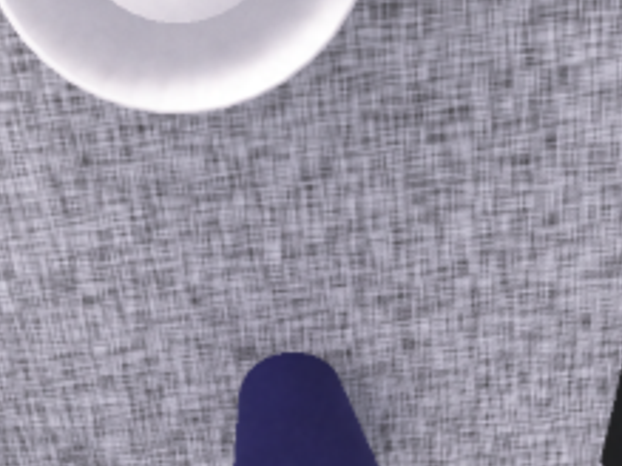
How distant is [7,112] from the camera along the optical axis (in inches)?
16.25

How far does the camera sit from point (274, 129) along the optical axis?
430 mm

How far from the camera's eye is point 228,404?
1.587ft

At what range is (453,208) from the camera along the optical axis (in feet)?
1.491

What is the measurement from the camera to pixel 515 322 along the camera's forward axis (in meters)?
0.482

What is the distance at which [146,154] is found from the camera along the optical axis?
427mm

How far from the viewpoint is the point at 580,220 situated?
46.4 cm

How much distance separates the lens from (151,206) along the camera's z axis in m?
0.437

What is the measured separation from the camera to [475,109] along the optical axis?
0.436 metres
